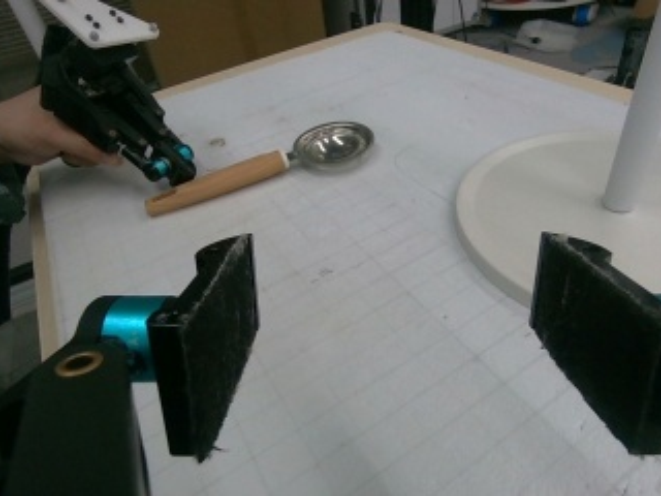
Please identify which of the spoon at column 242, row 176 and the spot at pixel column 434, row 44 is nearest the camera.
The spoon at column 242, row 176

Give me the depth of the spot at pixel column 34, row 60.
221.4 cm

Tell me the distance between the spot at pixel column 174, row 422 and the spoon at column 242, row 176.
32.6 cm

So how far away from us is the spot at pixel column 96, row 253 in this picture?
34.9 cm

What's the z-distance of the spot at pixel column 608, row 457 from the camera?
18.3 cm

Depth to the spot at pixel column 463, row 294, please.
26.3 cm

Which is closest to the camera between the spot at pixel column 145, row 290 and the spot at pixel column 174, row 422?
The spot at pixel column 174, row 422

